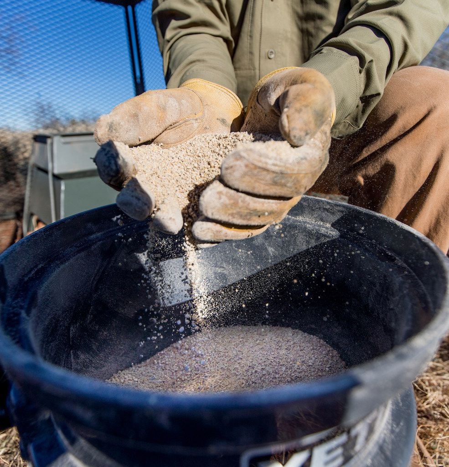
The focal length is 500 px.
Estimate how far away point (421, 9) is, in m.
0.519
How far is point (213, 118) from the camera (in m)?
0.520
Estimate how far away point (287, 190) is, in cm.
36.4
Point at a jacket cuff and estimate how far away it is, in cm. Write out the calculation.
Position in the image: (339, 83)
Edge pixels: (331, 47), (351, 132)
Apparent span = √((351 − 331)² + (132 − 47)²) = 87 px
Physical span ≈ 8.3 cm
Distance from the camera = focal length × physical span ÷ apparent span = 500 × 8.3 ÷ 87 = 47.7 cm
